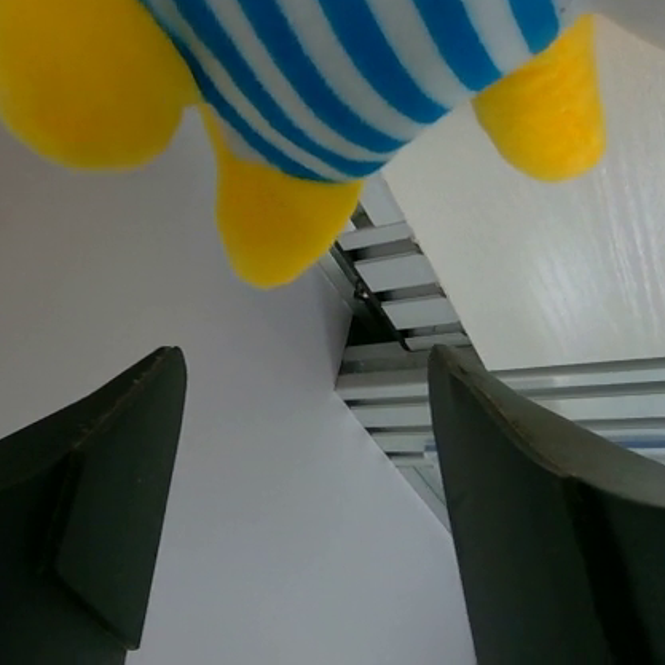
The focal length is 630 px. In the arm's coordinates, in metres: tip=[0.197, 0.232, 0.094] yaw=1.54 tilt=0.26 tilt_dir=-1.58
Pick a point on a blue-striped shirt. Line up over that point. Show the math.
Blue-striped shirt: at (334, 23)
Where the gripper would land: (374, 150)
Error right in the image ≈ 0.003 m
Error up in the image ≈ 0.079 m
Image right, in the arm's axes = (cos(yaw), sin(yaw)) = (cos(1.54), sin(1.54)) = (0.031, 1.000)
Image up, in the arm's axes = (-sin(yaw), cos(yaw)) = (-1.000, 0.031)
Move = error right × image right + error up × image up = 0.003 × (0.031, 1.000) + 0.079 × (-1.000, 0.031) = (-0.079, 0.005) m
Target = tip + move = (0.197, 0.232) + (-0.079, 0.005) = (0.118, 0.237) m
Distance to move = √((-0.079)² + 0.005²) = 0.079 m
Lined up already (within 0.02 m)? 0.079 ≥ 0.02, so no
